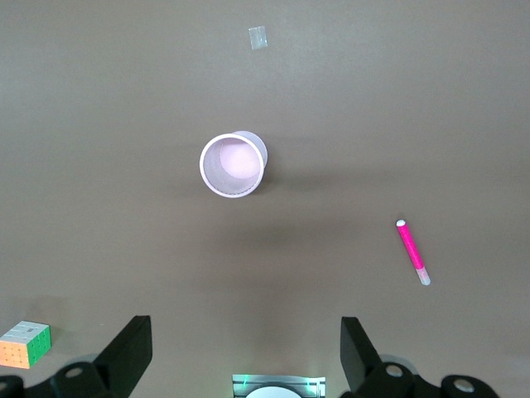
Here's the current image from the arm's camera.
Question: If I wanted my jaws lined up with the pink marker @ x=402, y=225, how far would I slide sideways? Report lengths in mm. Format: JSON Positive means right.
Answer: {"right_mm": 238}

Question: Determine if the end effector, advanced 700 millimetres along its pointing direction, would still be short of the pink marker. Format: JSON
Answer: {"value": false}

